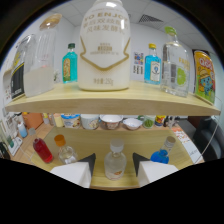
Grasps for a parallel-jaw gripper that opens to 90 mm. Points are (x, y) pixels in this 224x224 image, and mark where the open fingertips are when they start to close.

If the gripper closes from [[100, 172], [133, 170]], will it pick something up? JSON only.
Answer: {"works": false, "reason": "misses"}

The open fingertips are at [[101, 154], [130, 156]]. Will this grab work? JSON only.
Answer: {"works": true}

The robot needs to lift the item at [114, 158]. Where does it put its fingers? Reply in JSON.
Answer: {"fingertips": [[101, 157], [130, 156]]}

